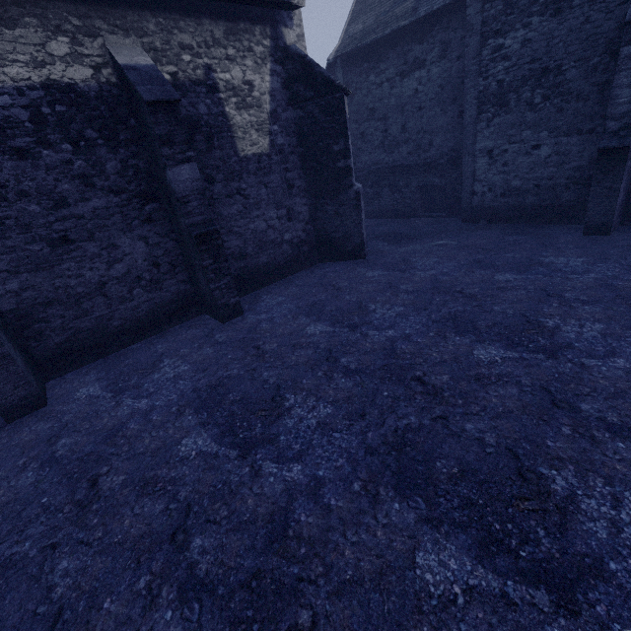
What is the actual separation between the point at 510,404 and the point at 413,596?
2.58 m

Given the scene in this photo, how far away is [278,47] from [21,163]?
6776mm

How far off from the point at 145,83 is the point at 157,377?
225 inches

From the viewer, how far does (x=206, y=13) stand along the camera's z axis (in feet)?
23.7

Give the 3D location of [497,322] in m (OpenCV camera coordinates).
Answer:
(3.36, 0.14, 5.83)

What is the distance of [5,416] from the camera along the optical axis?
5.64 m

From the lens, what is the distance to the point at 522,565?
260cm

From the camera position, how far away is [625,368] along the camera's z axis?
430 centimetres

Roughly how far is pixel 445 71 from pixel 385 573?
48.3ft

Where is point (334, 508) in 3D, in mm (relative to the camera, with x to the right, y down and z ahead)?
(201, 2011, 3291)

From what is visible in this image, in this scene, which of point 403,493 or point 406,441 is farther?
point 406,441

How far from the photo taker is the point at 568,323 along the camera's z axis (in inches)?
213

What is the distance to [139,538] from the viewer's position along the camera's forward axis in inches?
133

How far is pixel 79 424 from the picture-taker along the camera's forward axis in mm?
5320

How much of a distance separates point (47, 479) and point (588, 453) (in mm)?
6696

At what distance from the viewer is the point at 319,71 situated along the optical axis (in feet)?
27.8

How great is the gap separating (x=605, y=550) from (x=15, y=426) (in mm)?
8274

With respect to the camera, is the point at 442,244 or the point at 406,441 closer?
the point at 406,441

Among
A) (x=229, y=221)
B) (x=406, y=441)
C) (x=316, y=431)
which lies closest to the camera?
(x=406, y=441)

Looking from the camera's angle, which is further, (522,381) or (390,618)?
(522,381)

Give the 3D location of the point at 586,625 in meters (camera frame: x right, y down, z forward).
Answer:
(1.91, 2.19, 2.23)

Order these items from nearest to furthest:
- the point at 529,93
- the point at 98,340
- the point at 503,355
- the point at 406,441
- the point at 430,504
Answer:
1. the point at 430,504
2. the point at 406,441
3. the point at 503,355
4. the point at 98,340
5. the point at 529,93

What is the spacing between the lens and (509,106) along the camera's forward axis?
10.0m
